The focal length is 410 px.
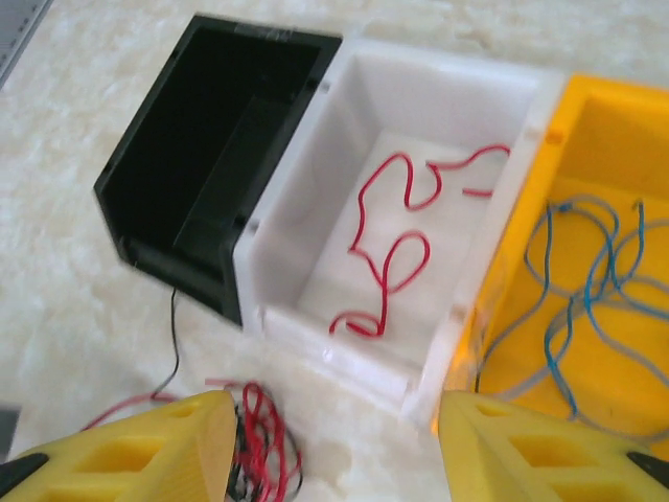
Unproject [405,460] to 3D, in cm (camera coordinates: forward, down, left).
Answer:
(23.5, 11.8, -4.0)

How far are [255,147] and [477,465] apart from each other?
299mm

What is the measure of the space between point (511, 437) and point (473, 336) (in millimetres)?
103

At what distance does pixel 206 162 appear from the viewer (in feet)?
1.070

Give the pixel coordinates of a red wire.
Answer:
[392,259]

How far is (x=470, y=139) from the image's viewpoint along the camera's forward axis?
0.844ft

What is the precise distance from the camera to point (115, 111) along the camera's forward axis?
400 mm

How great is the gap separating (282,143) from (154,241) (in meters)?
0.143

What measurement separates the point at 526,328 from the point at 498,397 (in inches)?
1.64

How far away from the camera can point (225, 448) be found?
8.6cm

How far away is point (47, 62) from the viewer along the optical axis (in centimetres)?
46.0

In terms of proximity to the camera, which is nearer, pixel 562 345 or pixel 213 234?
pixel 562 345

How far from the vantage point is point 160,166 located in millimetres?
290

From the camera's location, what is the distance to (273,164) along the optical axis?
0.737ft

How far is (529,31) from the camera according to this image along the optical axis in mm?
288

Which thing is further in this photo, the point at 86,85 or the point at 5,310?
the point at 86,85

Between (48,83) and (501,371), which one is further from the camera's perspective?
(48,83)

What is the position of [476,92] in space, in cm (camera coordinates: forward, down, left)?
(21.4, -8.5, -7.4)
